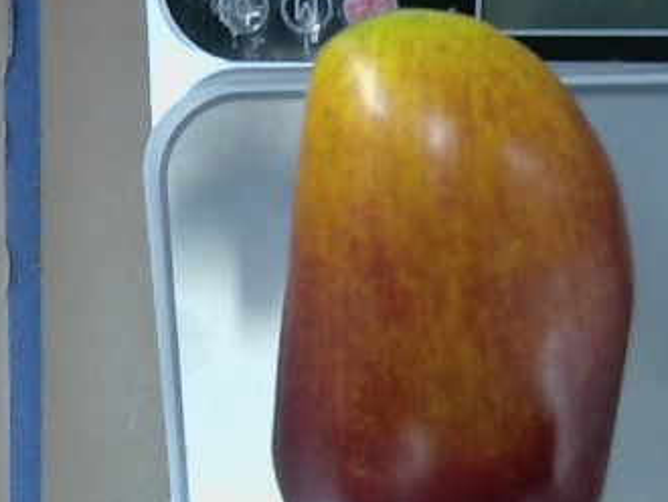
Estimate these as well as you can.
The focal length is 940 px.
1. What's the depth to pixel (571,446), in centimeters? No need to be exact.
16 centimeters
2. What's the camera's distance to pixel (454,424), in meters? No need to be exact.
0.16 meters
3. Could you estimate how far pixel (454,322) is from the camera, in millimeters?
157 millimeters
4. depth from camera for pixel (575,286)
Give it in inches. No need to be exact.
6 inches
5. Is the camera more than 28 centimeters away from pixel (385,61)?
No
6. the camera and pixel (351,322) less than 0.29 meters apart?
Yes
